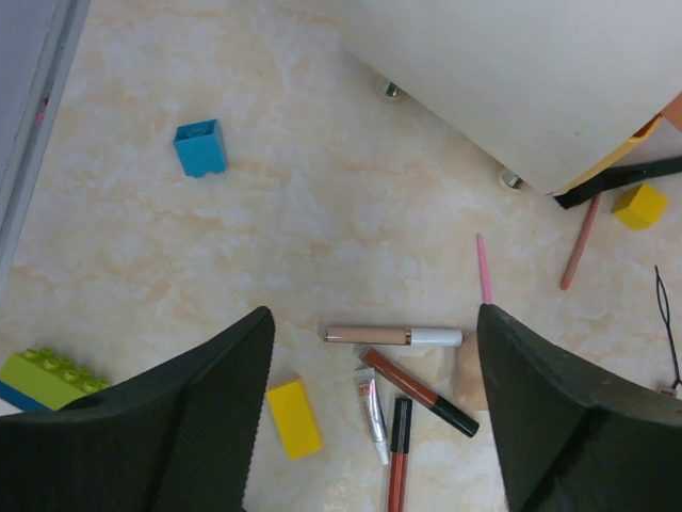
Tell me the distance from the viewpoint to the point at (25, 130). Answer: Somewhere near 42.9 centimeters.
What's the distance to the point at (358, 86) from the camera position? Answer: Roughly 38.6 centimeters.
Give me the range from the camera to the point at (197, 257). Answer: About 36.7 centimeters.
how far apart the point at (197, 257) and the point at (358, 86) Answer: About 19.1 centimeters apart.
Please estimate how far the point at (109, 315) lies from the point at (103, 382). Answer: They're about 4.9 centimeters apart.
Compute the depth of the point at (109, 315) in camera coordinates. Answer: I'd estimate 36.2 centimeters.
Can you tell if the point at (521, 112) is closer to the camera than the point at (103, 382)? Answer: yes
